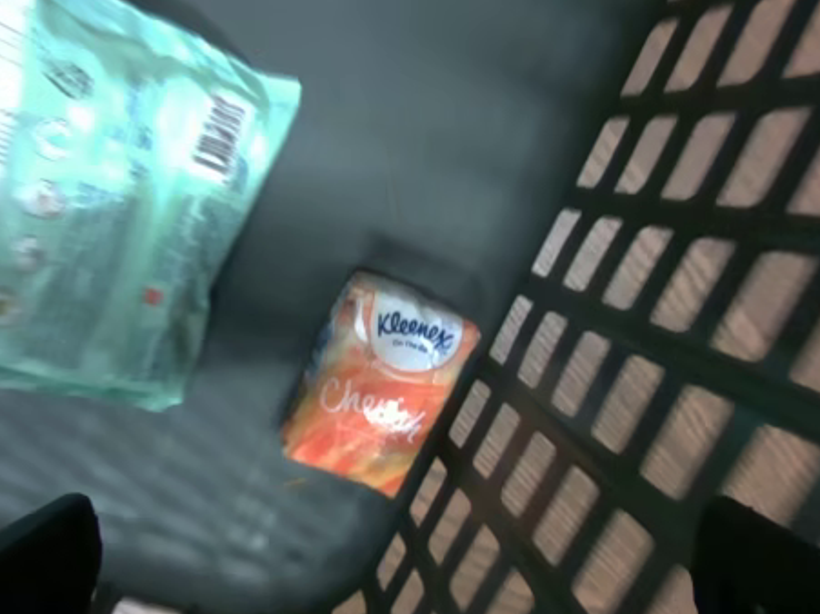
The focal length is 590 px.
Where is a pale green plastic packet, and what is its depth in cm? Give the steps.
Position in the image: (153, 120)
Opposite edges: (75, 395), (173, 26)
Size in the image = sqrt((173 - 75)**2 + (395 - 26)**2) = 382 px
True size ~ 12.3 cm
Distance from the camera = focal length * true size / size in the image = 590 * 12.3 / 382 = 19.0 cm
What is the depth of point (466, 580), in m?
0.194
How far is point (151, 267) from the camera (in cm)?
19.3
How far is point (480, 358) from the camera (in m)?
0.235
